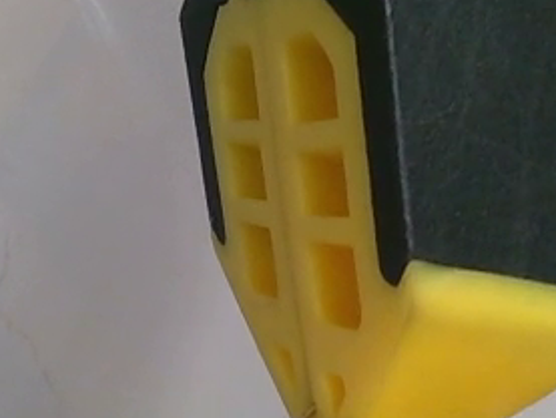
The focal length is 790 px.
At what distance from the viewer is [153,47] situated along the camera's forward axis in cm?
71.7

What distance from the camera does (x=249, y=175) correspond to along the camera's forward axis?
4.37 inches

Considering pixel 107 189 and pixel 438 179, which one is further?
pixel 107 189

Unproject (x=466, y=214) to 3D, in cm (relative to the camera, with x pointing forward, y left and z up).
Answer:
(8.0, -1.9, -0.1)

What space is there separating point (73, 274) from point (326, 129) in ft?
1.70

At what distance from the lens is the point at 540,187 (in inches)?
3.31

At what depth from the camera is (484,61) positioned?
0.08 meters

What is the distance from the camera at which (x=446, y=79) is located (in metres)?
0.08

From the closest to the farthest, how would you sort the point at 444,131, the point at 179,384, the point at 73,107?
1. the point at 444,131
2. the point at 179,384
3. the point at 73,107

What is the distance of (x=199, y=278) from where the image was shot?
550 mm

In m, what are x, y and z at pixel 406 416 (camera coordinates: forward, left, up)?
(0.093, -0.015, -0.025)

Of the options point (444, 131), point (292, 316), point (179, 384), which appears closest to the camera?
point (444, 131)

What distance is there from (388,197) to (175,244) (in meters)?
0.50

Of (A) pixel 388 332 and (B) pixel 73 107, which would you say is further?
(B) pixel 73 107

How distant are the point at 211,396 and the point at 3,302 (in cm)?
18.9

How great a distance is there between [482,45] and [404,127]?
0.01 meters

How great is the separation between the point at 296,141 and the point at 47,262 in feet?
1.74

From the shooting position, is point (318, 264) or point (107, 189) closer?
point (318, 264)

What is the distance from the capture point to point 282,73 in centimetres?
9.4

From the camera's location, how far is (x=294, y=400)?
10.8cm

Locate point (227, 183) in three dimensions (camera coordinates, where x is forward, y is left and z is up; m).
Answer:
(0.114, 0.007, 0.004)

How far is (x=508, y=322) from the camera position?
0.08 metres
